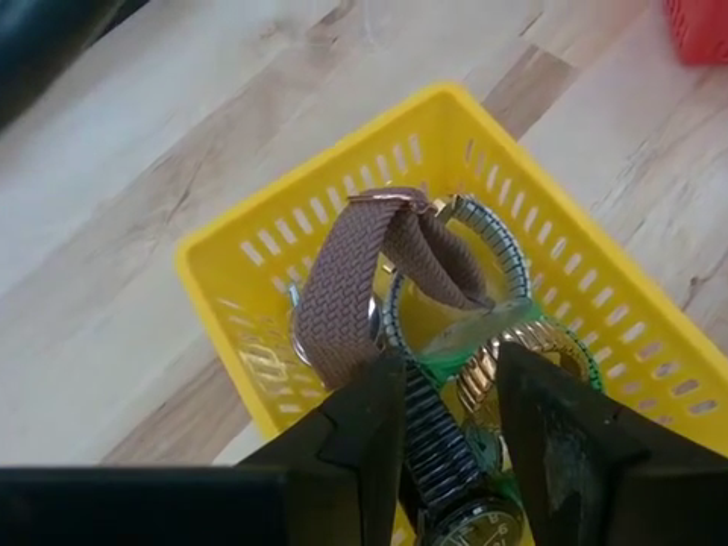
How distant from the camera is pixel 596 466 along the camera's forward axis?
60mm

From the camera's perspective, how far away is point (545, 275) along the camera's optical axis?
17.0 cm

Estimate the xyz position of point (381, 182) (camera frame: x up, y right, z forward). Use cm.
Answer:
(3.4, 0.7, 18.6)

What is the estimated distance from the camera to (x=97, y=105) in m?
0.28

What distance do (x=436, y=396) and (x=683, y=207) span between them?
0.14m

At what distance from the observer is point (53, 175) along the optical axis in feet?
0.86

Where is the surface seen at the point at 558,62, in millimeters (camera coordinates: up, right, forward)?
(104, 96, 234)

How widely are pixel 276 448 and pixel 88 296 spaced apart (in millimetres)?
204

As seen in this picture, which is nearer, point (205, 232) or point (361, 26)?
point (205, 232)

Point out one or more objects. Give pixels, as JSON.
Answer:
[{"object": "brown woven band", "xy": [355, 281]}, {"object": "metal-band watch", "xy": [445, 454]}]

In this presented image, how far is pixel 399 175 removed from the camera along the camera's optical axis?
0.19 meters

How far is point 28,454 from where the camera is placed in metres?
0.21

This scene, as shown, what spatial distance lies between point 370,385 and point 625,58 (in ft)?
0.75

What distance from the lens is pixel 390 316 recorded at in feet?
0.57

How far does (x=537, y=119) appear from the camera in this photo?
224 mm

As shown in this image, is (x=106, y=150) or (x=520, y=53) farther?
(x=106, y=150)

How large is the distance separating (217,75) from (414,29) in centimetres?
10.7

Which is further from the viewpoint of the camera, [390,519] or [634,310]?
[634,310]
